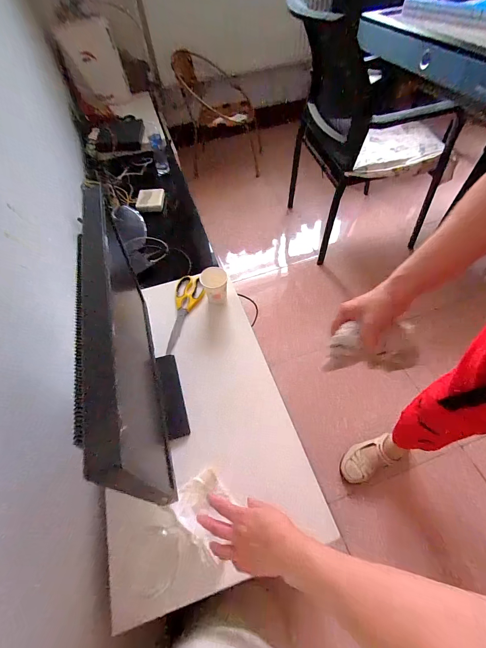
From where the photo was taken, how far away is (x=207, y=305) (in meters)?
0.77

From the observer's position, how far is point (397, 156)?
4.125 feet

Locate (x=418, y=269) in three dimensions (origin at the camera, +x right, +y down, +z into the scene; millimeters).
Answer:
(248, -77, 406)

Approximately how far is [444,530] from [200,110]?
93.51 inches

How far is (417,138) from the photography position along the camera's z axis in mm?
1254

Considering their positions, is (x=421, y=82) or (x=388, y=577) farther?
(x=421, y=82)

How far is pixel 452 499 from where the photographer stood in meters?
0.91

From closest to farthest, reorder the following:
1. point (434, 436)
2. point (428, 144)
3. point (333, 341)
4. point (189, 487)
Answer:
point (333, 341) → point (189, 487) → point (434, 436) → point (428, 144)

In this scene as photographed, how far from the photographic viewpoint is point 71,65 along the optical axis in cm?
156.1

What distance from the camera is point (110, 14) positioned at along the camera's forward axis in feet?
4.74

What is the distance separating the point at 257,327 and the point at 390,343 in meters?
1.01

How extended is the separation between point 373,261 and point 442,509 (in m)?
1.70

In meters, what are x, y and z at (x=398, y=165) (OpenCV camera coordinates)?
(0.617, -0.631, 1.144)

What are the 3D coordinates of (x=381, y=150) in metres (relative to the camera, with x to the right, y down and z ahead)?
(0.612, -0.771, 1.274)

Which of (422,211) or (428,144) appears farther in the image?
(422,211)

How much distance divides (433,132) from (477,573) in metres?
1.61

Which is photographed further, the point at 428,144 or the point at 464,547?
the point at 428,144

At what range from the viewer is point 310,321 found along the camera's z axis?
1.50 m

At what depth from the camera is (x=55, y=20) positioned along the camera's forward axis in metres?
1.40

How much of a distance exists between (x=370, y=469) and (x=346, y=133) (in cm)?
125.6

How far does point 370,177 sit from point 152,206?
0.92 metres

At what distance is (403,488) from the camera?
0.96 metres

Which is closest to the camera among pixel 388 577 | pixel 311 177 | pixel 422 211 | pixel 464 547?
pixel 388 577
